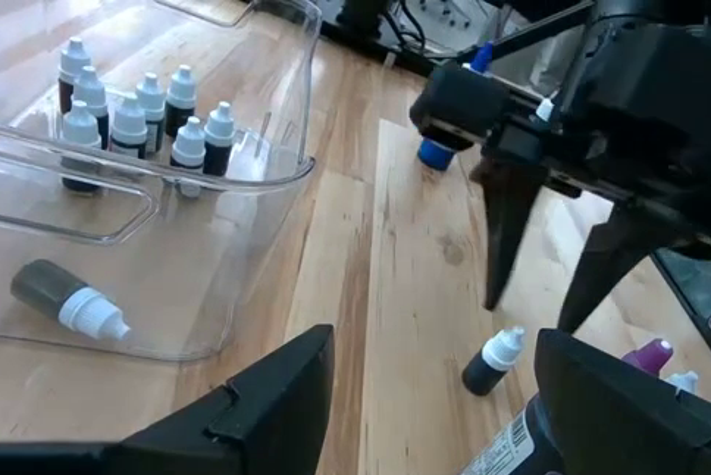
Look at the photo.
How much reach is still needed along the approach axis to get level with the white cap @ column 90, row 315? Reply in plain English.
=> To be level with the white cap @ column 90, row 315, the gripper must still advance 76mm.
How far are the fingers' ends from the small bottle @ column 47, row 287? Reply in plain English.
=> Distance from the claw tips to the small bottle @ column 47, row 287 is estimated at 175mm.
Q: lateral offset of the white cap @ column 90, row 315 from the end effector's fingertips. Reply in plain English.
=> Lining my fingers up with the white cap @ column 90, row 315 takes a sideways move of 137mm left.
